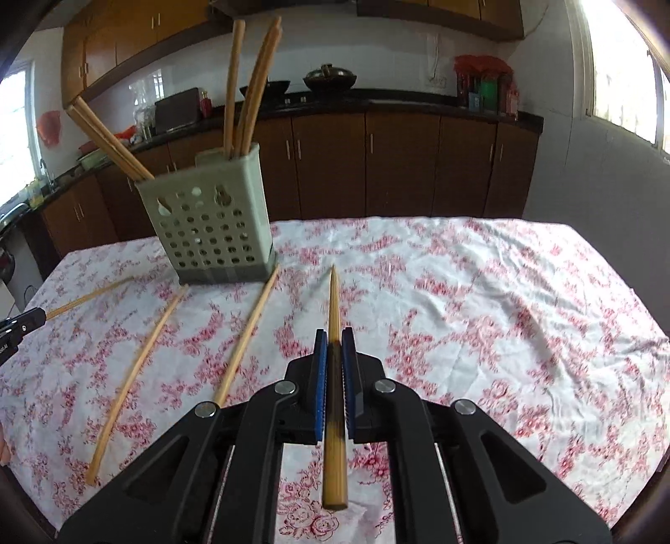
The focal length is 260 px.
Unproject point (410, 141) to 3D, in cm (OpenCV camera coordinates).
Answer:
(40.0, -69.1, 120.6)

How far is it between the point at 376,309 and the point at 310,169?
122.2cm

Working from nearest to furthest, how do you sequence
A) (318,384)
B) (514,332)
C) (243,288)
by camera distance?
(318,384), (514,332), (243,288)

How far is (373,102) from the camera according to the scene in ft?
3.78

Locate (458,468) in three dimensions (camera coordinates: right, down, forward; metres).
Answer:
(0.032, 0.050, 0.046)

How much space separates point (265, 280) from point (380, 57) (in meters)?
1.85

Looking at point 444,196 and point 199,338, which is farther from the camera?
point 444,196

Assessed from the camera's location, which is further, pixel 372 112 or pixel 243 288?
pixel 372 112

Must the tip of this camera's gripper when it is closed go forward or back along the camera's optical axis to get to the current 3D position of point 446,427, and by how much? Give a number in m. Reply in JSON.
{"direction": "back", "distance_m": 0.070}

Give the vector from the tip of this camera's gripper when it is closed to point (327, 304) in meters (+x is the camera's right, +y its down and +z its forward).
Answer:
(-0.008, -0.004, 0.127)

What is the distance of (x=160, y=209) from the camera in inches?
8.56

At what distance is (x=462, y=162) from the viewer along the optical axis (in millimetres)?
1261

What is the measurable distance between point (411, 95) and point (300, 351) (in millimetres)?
1900

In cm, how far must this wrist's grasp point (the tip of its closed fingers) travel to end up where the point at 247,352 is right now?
11.8

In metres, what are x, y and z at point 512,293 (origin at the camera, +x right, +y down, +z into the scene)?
(0.203, 0.025, 0.245)

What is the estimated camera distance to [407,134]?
1.18m

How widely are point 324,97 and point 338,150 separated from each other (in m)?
0.40

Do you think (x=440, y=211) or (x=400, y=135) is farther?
(x=440, y=211)

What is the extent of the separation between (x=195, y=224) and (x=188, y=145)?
132.3cm

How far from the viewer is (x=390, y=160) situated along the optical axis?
1.28m

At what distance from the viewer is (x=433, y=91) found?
4.718ft

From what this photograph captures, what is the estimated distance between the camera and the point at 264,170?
1.30 meters

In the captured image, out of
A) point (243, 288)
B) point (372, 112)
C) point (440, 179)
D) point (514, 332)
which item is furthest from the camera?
point (440, 179)

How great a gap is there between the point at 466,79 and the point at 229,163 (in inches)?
75.36

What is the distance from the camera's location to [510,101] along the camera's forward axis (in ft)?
3.42

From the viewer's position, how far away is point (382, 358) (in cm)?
20.2

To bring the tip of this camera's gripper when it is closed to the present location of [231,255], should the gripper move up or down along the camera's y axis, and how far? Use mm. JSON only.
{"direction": "up", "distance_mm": 54}
